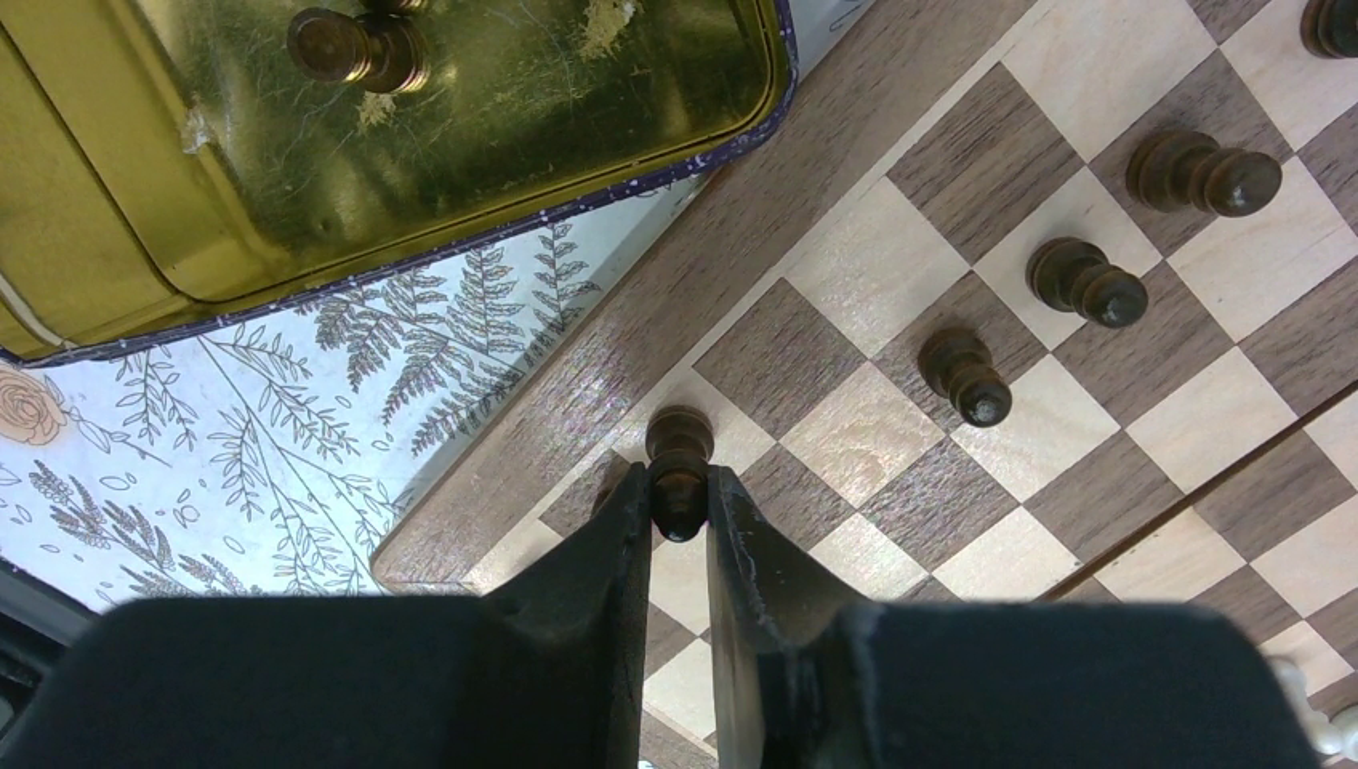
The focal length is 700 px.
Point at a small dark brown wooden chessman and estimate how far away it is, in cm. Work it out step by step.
Pixel: (1081, 287)
Endpoints: (1032, 256), (1144, 312)
Apparent span = sqrt((1144 - 1032)^2 + (312 - 256)^2) = 125 px
Physical span: about 2.6 cm
Distance from the camera = focal length * physical span / apparent span = 700 * 2.6 / 125 = 14.6 cm
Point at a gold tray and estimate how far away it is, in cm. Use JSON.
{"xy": [228, 183], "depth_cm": 17.3}
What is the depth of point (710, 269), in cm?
15.8
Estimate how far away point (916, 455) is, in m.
0.176
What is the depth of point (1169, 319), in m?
0.159
